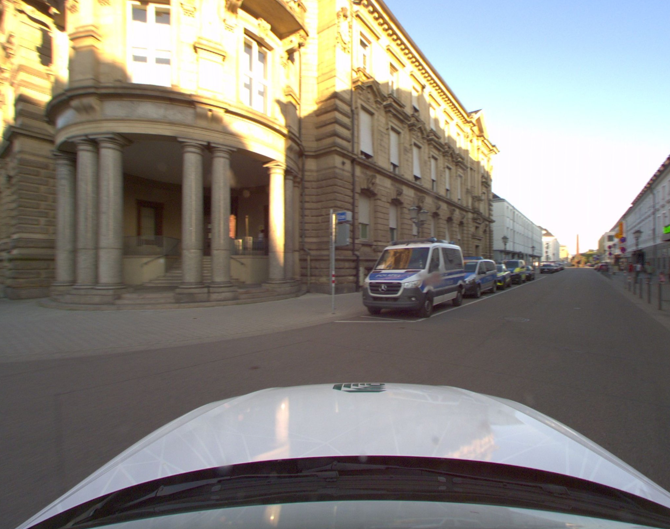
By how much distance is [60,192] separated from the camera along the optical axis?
1348 centimetres

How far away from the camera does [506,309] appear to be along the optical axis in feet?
34.2

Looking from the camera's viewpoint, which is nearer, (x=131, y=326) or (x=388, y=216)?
(x=131, y=326)

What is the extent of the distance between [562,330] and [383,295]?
4389 millimetres

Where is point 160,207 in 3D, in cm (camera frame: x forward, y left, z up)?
(1958, 1027, 332)

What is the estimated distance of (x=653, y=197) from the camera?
39.2m

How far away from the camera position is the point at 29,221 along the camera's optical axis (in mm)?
15164

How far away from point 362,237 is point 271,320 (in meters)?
11.4

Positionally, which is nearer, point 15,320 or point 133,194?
point 15,320

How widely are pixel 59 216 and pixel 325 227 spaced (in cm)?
1100

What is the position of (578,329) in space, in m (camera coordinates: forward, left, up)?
(7.18, -5.79, -1.51)

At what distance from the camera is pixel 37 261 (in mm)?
15366

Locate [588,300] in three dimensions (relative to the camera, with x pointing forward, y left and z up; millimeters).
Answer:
(12854, -10817, -1528)

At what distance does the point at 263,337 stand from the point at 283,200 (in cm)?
865

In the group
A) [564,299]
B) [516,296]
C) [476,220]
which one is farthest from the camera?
[476,220]

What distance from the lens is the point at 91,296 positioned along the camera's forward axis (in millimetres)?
11465

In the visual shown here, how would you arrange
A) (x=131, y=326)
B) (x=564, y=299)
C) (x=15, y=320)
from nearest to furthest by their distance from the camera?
(x=131, y=326) < (x=15, y=320) < (x=564, y=299)

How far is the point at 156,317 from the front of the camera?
9.71 m

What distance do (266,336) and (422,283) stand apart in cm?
452

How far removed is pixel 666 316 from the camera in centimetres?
917

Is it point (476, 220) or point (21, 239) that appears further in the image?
point (476, 220)

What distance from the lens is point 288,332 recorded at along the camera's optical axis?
7.58 metres

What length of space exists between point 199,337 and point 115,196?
741 centimetres
